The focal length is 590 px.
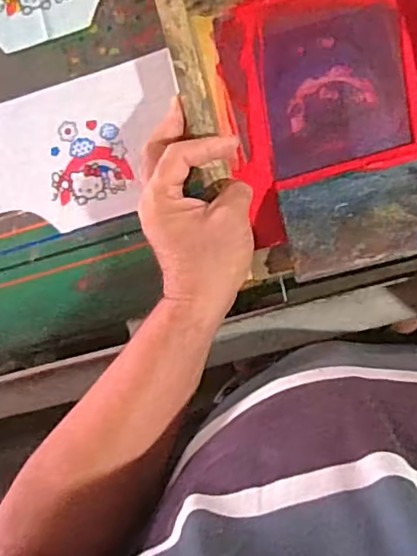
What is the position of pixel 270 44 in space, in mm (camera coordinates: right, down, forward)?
(54, -204, 503)

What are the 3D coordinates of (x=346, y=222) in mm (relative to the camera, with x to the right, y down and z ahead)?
(108, -44, 450)

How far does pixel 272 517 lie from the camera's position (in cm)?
33.7

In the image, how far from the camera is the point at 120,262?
549mm

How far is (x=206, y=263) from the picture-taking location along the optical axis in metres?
0.436

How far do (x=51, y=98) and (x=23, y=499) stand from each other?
35.7 cm

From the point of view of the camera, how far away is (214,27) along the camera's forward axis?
509mm

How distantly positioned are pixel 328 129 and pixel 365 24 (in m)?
0.093

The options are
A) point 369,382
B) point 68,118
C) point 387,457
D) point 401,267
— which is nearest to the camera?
point 387,457

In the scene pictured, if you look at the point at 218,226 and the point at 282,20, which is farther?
the point at 282,20

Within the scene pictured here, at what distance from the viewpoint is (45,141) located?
1.834 ft

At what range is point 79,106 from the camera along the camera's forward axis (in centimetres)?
55.7

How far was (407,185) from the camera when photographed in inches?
17.81

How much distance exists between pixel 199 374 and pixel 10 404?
0.241 m

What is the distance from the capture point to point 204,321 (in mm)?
448

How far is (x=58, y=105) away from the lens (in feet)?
1.838

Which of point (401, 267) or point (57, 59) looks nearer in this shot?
point (401, 267)

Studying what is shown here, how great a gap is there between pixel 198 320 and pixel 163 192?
0.099m

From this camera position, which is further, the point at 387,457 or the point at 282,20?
the point at 282,20

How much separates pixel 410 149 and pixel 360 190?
0.063m

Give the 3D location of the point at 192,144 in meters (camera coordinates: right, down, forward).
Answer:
(-0.012, -0.101, 0.440)

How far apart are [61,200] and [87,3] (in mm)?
188

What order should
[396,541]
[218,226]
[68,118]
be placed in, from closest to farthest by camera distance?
[396,541]
[218,226]
[68,118]
